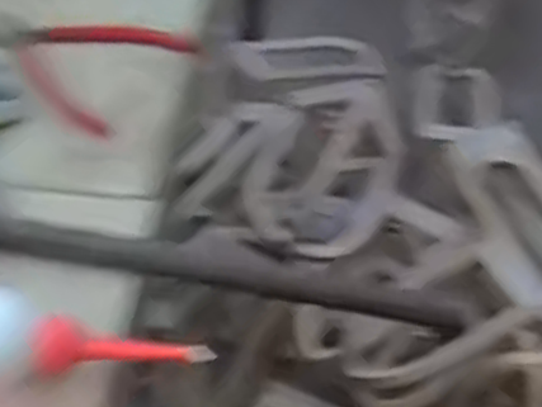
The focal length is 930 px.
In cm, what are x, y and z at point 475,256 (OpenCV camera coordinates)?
(26.0, 6.8, 117.4)

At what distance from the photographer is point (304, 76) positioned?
58.69 inches

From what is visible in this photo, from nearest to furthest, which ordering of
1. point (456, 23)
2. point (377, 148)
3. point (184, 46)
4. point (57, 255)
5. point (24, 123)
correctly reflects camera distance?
point (57, 255) → point (24, 123) → point (184, 46) → point (377, 148) → point (456, 23)

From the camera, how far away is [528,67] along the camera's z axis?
6.726 feet

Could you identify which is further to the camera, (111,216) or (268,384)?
(268,384)

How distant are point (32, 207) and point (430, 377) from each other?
61.1 centimetres

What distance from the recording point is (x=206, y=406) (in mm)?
1212

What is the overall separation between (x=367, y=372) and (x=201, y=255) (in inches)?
10.74

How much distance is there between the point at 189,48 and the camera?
0.67 meters

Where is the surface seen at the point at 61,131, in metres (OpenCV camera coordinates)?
(-0.133, -0.045, 0.611)

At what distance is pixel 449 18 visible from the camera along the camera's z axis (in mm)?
1931

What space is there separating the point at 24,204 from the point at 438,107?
3.672 ft

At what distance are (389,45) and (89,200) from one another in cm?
122.9

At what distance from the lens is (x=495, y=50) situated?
6.747 feet

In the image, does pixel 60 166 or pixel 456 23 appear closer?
pixel 60 166

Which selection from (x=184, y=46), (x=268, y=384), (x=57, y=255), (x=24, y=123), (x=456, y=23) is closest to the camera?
(x=57, y=255)

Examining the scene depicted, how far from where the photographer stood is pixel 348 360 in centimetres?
106.3

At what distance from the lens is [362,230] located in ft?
4.61

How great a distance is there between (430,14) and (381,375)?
113.5 cm

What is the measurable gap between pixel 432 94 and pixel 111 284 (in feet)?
3.79

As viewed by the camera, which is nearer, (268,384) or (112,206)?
(112,206)

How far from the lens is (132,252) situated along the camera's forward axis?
543 mm

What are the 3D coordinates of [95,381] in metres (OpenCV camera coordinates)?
(-0.090, 0.091, 0.480)
